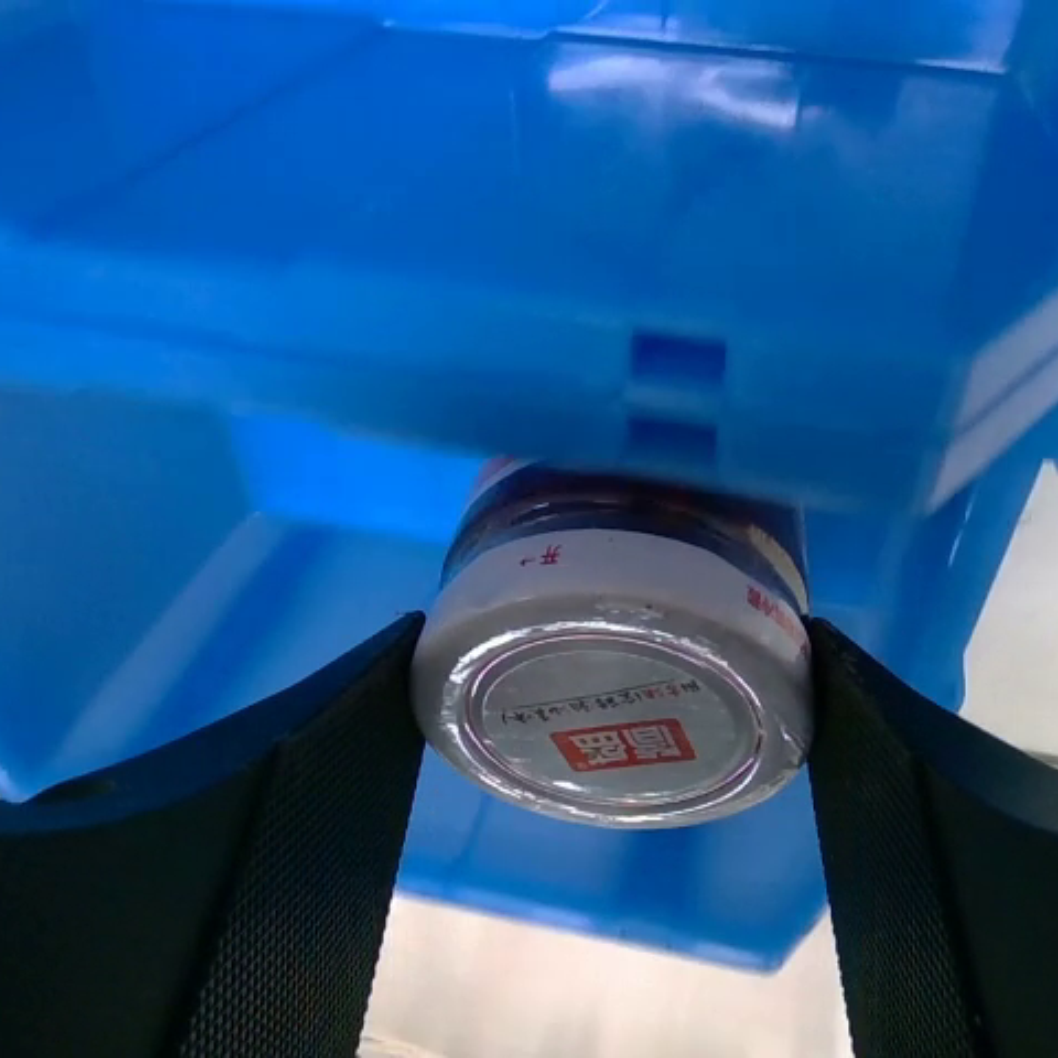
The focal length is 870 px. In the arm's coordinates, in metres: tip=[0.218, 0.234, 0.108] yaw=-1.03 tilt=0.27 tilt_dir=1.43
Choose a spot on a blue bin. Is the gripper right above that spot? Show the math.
Blue bin: pixel (289, 258)
Spot straight below the gripper: (618, 638)
Offset right in the picture ≈ -0.039 m
Offset up in the picture ≈ 0.068 m
Picture right, in the arm's axes = (cos(yaw), sin(yaw)) = (cos(-1.03), sin(-1.03)) = (0.515, -0.857)
Picture up, in the arm's axes = (-sin(yaw), cos(yaw)) = (0.857, 0.515)
Move = offset right × picture right + offset up × picture up = -0.039 × (0.515, -0.857) + 0.068 × (0.857, 0.515) = (0.038, 0.068) m
Target = tip + move = (0.218, 0.234) + (0.038, 0.068) = (0.256, 0.302) m
Length of the move = √(0.038² + 0.068²) = 0.078 m
Lined up (within 0.02 m)? 0.078 ≥ 0.02, so no
